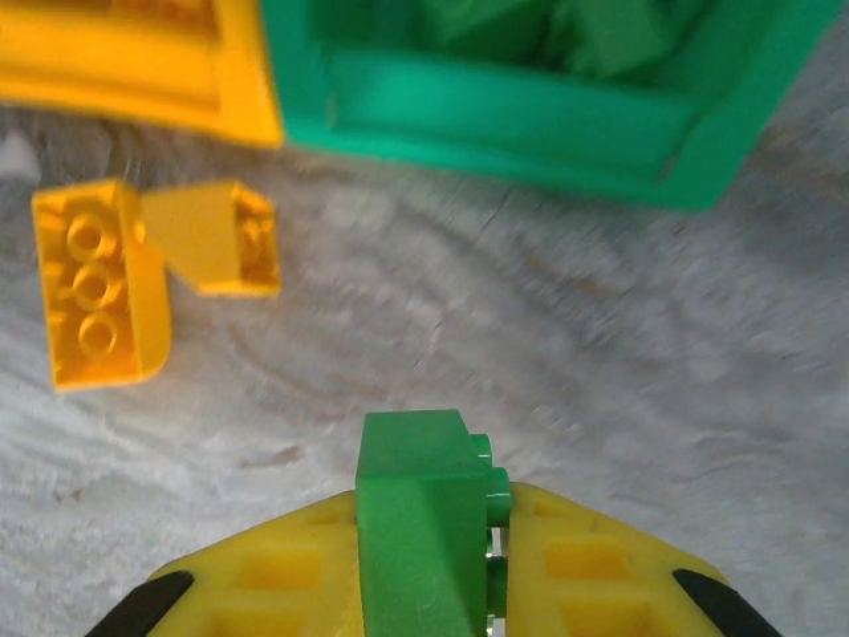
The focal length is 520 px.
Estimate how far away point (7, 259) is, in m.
0.193
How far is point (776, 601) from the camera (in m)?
0.163
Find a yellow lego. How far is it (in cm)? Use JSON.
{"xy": [108, 311], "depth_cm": 16.8}
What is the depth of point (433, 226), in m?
0.176
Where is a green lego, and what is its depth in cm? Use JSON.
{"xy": [431, 491], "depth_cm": 7.4}
